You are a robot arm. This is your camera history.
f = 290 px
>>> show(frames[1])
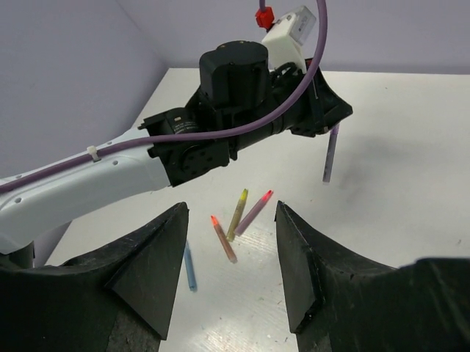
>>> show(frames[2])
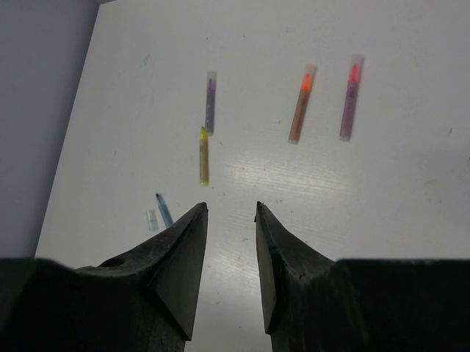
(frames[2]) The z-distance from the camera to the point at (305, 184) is forty centimetres.
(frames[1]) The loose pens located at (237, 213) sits fifty-six centimetres from the camera.
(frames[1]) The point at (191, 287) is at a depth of fifty-three centimetres.
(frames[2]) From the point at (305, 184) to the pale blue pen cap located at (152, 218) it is thirty centimetres.
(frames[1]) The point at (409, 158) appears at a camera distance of forty-seven centimetres.
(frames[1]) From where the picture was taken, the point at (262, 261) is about fifty centimetres away.
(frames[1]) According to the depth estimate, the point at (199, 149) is thirty centimetres from the camera.
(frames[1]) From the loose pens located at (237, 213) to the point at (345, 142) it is twenty-four centimetres.
